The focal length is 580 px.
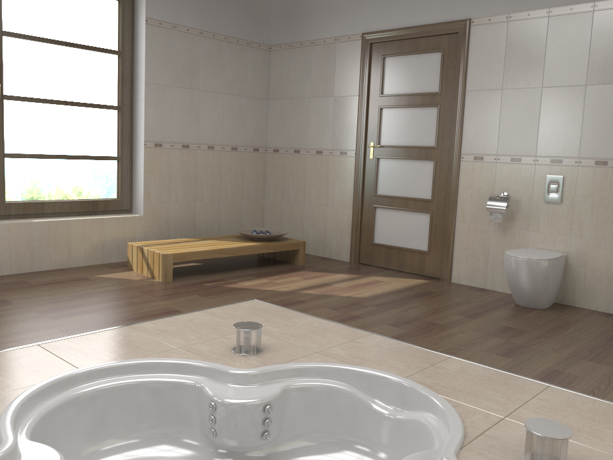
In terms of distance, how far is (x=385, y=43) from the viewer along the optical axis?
520 centimetres

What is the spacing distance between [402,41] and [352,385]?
338 cm

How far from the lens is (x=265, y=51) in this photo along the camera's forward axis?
6.11 metres

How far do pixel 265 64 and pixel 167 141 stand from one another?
4.83ft

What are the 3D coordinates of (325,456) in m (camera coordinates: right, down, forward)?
(0.09, 1.05, 2.71)

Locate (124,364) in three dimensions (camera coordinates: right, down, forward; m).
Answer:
(-0.84, 0.62, 2.69)

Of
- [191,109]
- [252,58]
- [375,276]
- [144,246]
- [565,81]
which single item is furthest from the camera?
[252,58]

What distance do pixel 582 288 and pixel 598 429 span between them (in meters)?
2.14

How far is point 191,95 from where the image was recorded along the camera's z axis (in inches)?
216

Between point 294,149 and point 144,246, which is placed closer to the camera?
point 144,246

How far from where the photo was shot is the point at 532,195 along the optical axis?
4.42 m

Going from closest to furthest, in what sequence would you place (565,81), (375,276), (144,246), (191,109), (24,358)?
(24,358) → (565,81) → (144,246) → (375,276) → (191,109)

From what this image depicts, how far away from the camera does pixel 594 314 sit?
4.06m

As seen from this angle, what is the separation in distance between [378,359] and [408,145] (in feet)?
8.59

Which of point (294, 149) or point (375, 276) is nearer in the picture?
point (375, 276)

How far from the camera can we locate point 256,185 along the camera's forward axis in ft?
20.5

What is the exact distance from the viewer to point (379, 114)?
5298 millimetres

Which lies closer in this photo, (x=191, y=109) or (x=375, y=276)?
(x=375, y=276)

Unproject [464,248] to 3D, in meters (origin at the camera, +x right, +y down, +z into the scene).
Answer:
(1.29, 0.15, 4.82)

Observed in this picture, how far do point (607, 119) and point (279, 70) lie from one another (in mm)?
3237

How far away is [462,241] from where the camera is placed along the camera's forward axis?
4820 mm

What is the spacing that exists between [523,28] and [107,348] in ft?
12.0

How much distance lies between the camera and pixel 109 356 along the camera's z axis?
282cm
